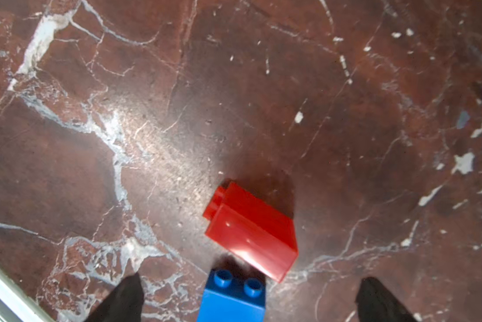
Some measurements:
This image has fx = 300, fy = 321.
The marble is, relative to the gripper in this image, on the left.
Moving the blue brick at (232, 311) over to the marble requires a horizontal shift in the frame to the left.
The vertical direction in the image that takes the gripper away from the blue brick at (232, 311) is up.
